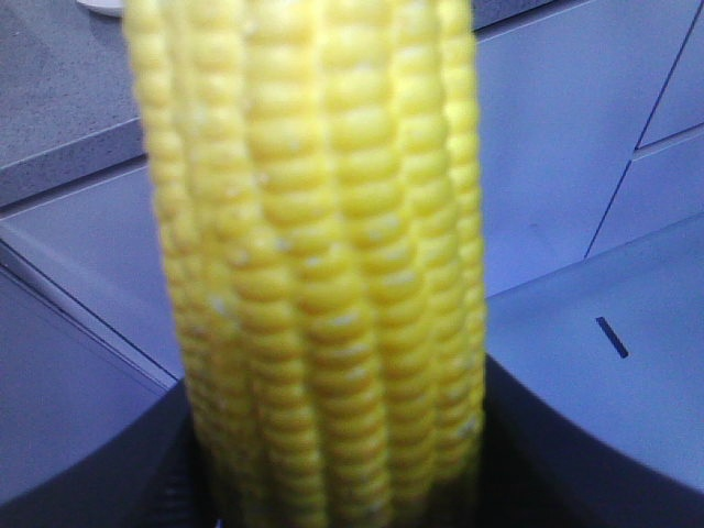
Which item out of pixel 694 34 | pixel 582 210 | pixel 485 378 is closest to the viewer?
pixel 485 378

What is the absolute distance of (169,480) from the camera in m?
0.073

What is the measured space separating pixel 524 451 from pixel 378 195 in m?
0.039

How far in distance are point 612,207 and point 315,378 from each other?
3.583 ft

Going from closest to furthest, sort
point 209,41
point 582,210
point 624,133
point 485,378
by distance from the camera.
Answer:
point 209,41
point 485,378
point 624,133
point 582,210

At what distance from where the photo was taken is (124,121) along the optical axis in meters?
0.488

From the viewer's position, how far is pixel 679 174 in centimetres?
104.9

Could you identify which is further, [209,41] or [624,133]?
[624,133]

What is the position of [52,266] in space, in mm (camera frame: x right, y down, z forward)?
(-307, 29, 591)

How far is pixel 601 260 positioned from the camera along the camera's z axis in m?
1.307

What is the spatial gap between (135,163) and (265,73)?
507mm

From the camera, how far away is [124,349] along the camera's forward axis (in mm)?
775

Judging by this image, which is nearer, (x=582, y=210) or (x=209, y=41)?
(x=209, y=41)

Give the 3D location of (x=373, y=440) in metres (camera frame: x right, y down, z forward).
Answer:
(0.005, 0.028, 0.076)

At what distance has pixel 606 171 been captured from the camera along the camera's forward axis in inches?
35.44

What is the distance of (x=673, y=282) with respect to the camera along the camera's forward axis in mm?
1277

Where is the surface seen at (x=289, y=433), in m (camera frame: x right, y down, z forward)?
(-0.007, 0.026, 0.075)

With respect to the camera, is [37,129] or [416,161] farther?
[37,129]

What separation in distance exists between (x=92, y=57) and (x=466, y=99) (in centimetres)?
57.0

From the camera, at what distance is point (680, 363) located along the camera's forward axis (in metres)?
1.173

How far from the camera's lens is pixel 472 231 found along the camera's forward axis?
2.98 inches

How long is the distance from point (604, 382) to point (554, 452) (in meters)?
1.254

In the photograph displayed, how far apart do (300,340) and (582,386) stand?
1.254 m
